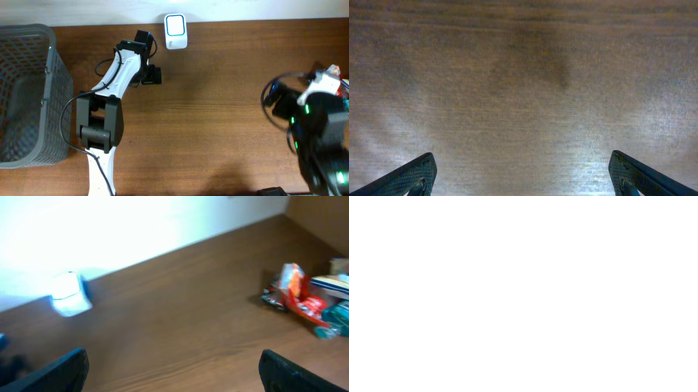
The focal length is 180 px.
How far ahead of your fingertips is the blue-and-white box at pixel (335, 283), counting only the way the gripper faces?
=> 27 cm along the approach axis.
Lateral offset, tool tip to the blue-and-white box at pixel (335, 283)?
=> Maybe 33 cm right.
